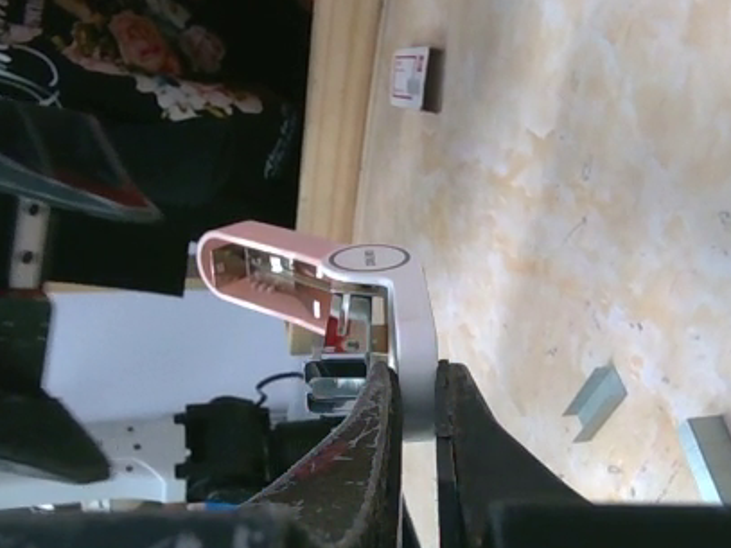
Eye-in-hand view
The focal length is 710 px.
Prompt: depth of the spot at (x=579, y=76)
(in centimetres) Format: JSON
Response: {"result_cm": 27.5}

Prompt: i need the depth for the spot at (x=686, y=484)
(in centimetres) Format: JSON
Response: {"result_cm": 21.5}

Prompt: the depth at the spot at (x=354, y=227)? (in centimetres) Format: JSON
Response: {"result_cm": 63.6}

Prompt: Camera distance of the spot at (x=575, y=446)? (in centimetres) Format: JSON
Response: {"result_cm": 28.2}

Prompt: Determine whether the spot at (x=649, y=304) is located at a distance greater than 30 cm from the camera. Format: JSON
Response: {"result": false}

